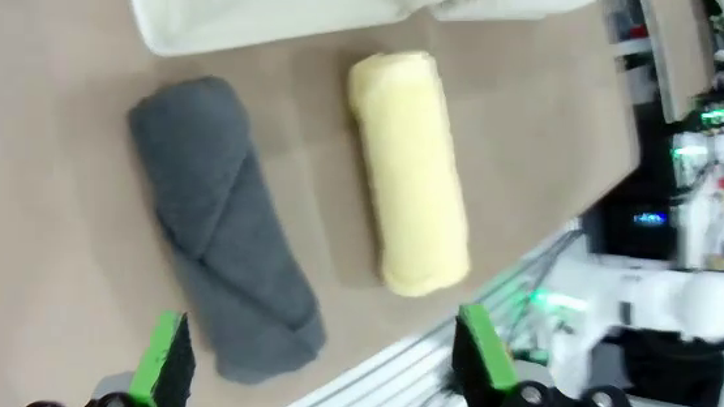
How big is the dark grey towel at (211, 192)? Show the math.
Actual span ≈ 20.2 cm
Edge pixels: (171, 86), (279, 373)
Apparent span = √((279 − 171)² + (373 − 86)²) = 307 px
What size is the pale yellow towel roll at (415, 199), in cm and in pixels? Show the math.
Actual span ≈ 20.5 cm
Edge pixels: (389, 55), (432, 290)
Apparent span = √((432 − 389)² + (290 − 55)²) = 239 px
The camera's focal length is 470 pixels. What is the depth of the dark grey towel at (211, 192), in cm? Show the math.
Depth = focal length × actual span / apparent span = 470 × 20.2 / 307 = 30.9 cm
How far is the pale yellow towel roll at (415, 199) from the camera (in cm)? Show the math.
Depth = focal length × actual span / apparent span = 470 × 20.5 / 239 = 40.3 cm
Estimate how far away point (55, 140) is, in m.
0.296
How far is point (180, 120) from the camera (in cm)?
28.3
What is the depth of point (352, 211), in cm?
42.8
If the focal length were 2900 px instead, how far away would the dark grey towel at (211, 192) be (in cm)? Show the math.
Depth = focal length × actual span / apparent span = 2900 × 20.2 / 307 = 190.8 cm
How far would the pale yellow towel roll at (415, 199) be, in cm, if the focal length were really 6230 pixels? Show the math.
Depth = focal length × actual span / apparent span = 6230 × 20.5 / 239 = 534.4 cm
